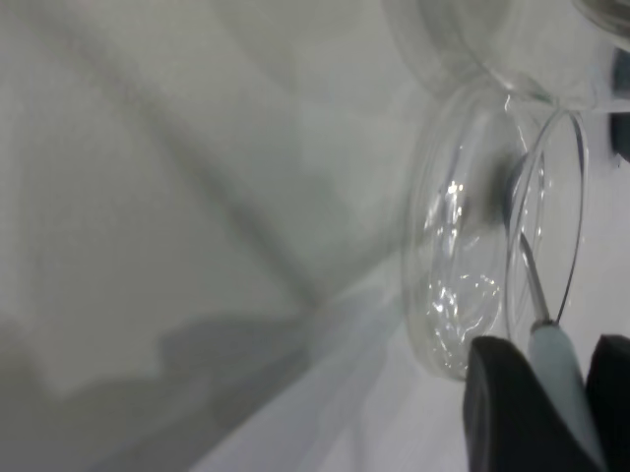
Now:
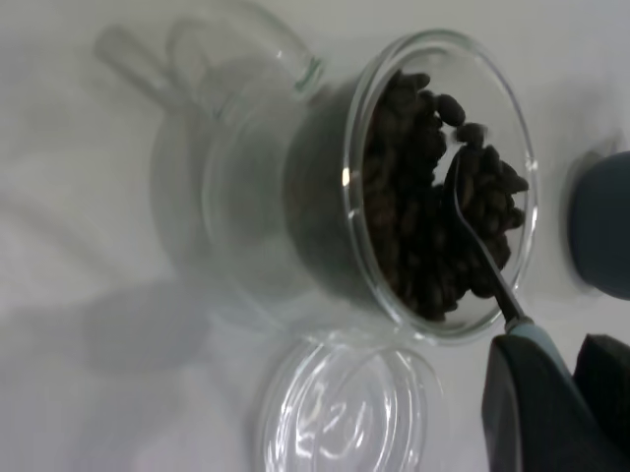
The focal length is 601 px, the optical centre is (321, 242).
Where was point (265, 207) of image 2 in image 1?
out of view
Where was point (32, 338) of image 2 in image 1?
out of view
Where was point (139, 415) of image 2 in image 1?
[299, 135]
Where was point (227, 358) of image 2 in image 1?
[388, 93]
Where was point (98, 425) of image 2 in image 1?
[255, 129]
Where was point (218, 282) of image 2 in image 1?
out of view
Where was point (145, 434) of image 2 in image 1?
[302, 169]
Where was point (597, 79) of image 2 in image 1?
out of view
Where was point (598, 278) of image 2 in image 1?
out of view
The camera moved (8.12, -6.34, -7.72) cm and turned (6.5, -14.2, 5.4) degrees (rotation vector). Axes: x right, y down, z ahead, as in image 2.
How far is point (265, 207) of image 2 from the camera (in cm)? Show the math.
Match in image 1: out of view, so can't triangulate
Depth ≈ 21.9 cm
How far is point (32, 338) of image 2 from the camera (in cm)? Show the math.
Match in image 1: out of view, so can't triangulate
Depth ≈ 17.2 cm
